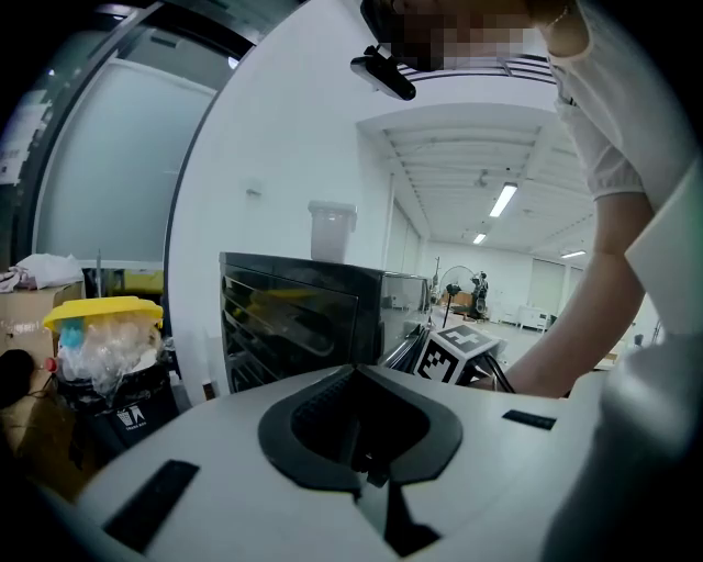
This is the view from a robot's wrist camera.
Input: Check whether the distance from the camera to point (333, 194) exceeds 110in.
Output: no
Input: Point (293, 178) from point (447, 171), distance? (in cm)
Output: 262.6
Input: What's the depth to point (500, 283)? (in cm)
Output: 432.0
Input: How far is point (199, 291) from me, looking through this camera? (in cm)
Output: 65.8
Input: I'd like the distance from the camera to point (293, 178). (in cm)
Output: 100.7
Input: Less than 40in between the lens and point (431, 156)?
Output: no
